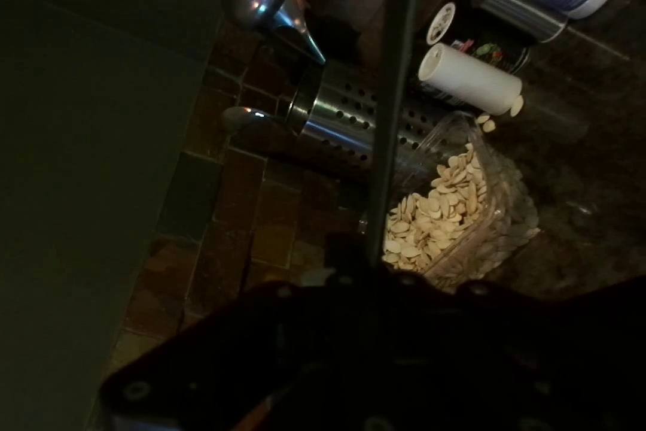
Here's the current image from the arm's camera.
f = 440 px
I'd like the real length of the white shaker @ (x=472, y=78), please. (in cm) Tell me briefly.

Best guess, 10 cm.

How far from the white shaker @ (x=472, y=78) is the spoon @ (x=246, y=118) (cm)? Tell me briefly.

22 cm or so.

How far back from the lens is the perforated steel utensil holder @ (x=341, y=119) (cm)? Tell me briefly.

45 cm or so.

